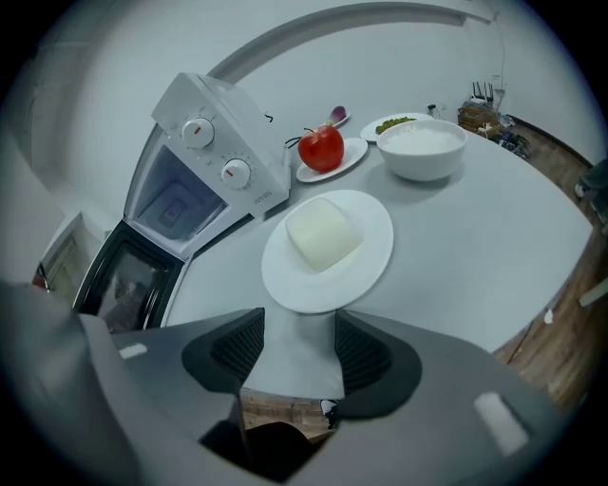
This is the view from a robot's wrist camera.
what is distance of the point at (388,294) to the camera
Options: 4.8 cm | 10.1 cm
10.1 cm
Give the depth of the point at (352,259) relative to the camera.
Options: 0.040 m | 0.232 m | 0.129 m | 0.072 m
0.129 m
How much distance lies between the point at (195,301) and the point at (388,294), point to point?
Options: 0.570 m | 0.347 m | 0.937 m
0.347 m
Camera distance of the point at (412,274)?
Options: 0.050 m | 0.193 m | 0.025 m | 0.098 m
0.098 m
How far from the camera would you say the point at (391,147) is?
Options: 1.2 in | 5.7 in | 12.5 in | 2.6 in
5.7 in
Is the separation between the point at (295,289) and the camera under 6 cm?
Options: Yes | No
No
